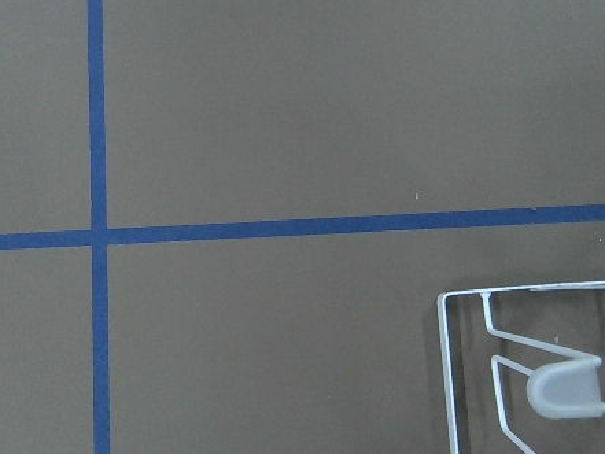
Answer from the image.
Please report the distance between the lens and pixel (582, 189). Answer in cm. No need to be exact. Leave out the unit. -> 40
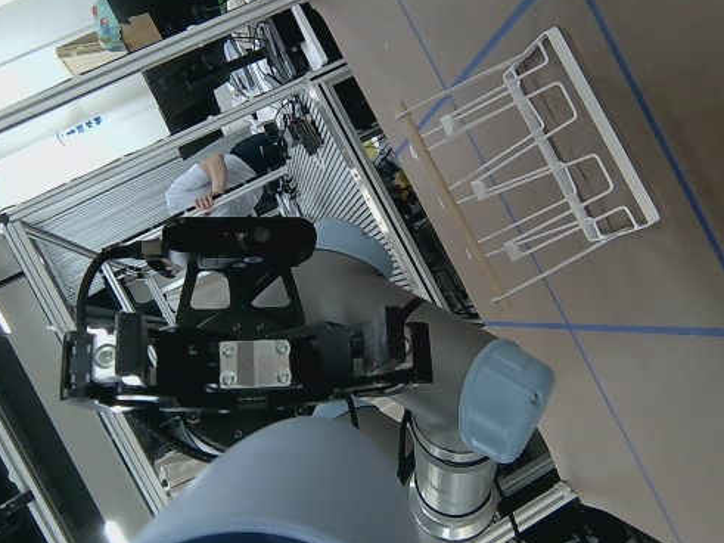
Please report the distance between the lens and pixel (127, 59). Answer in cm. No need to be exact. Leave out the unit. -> 135
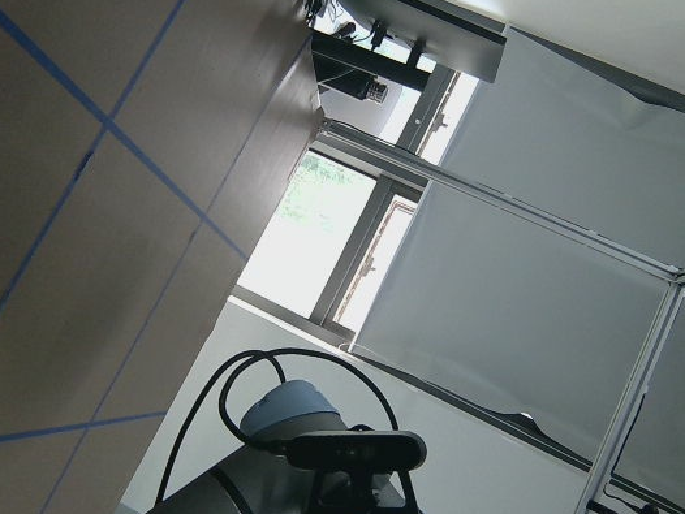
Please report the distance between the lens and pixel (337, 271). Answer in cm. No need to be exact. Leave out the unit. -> 281
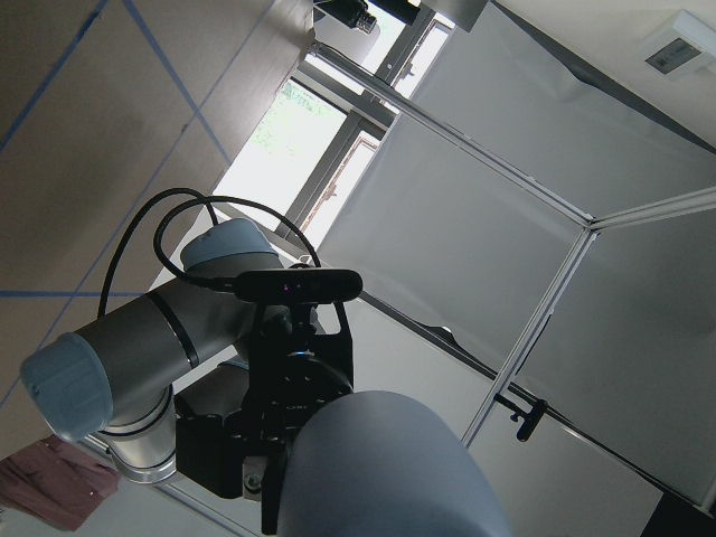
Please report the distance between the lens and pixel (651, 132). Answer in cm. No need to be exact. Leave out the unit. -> 275
